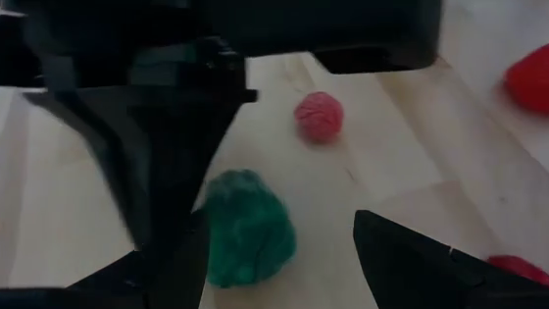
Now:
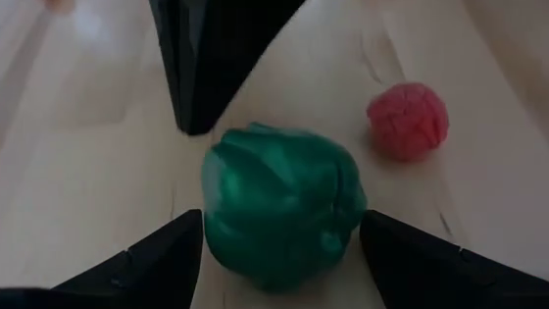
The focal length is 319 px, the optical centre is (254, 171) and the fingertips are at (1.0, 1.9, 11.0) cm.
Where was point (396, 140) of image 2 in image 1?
[314, 129]
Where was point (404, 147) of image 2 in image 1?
[319, 133]
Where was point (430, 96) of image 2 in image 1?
[331, 100]
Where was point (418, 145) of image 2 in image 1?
[327, 131]
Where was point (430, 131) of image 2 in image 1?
[333, 121]
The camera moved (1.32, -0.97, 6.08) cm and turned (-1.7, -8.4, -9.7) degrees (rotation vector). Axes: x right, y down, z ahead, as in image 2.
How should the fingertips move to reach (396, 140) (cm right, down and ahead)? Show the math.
Same point in image 1: (314, 129)
Lens distortion: small
Without the rotation = (314, 129) rotated by (1.7, 8.4, 9.7) degrees = (372, 133)
Disparity in x = 372 - 396 = -24 px
Pixels from centre = 372 - 254 = 118 px
Depth = (focal length × move right - pixels from centre × move ahead) / disparity = (319 × 1.32 - 118 × 6.08) / (-24) = (421.08 - 717.44) / (-24) = -296.36 / (-24) = 12.3 cm
Right of the camera = (x - centre x) × depth / focal length = (396 - 254) × 12.3 / 319 = 5.5 cm
Down from the camera = (y - centre y) × depth / focal length = (140 - 171) × 12.3 / 319 = -1.2 cm
From the fingertips = (right, down, depth) - fingertips = (5.5, -1.2, 12.3) - (1.0, 1.9, 11.0) = (4.5, -3.1, 1.3) cm
Between the fingers? no
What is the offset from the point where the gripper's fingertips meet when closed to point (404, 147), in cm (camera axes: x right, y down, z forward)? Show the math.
Same point in image 1: (319, 133)
Lens distortion: small
Without the rotation = (319, 133) rotated by (1.7, 8.4, 9.7) degrees = (376, 138)
Disparity in x = 376 - 404 = -28 px
Pixels from centre = 376 - 254 = 122 px
Depth = (focal length × move right - pixels from centre × move ahead) / disparity = (319 × 1.32 - 122 × 6.08) / (-28) = (421.08 - 741.76) / (-28) = -320.68 / (-28) = 11.5 cm
Right of the camera = (x - centre x) × depth / focal length = (404 - 254) × 11.5 / 319 = 5.4 cm
Down from the camera = (y - centre y) × depth / focal length = (147 - 171) × 11.5 / 319 = -0.9 cm
From the fingertips = (right, down, depth) - fingertips = (5.4, -0.9, 11.5) - (1.0, 1.9, 11.0) = (4.4, -2.8, 0.5) cm
Between the fingers? no
